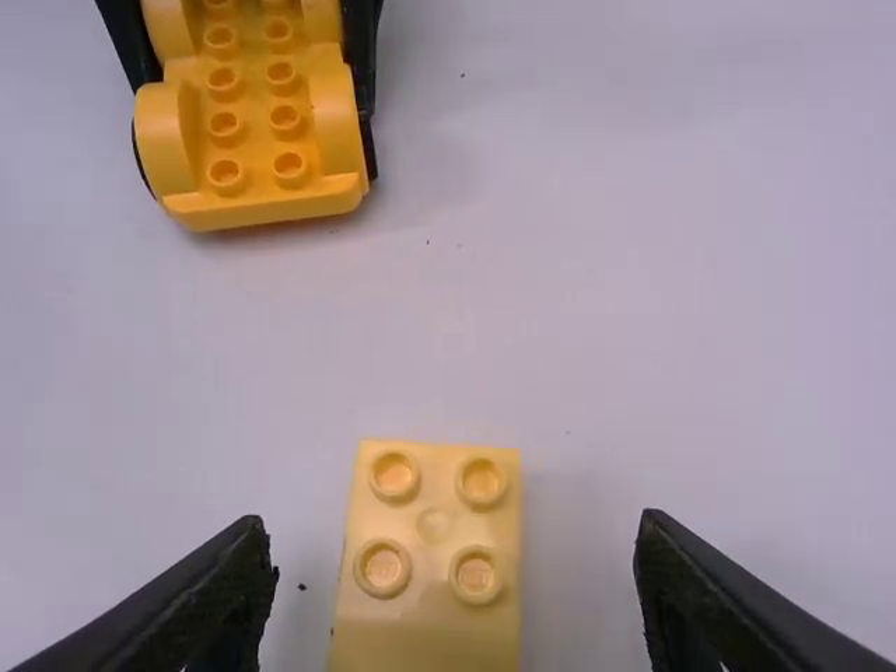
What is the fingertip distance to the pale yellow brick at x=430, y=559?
6 mm
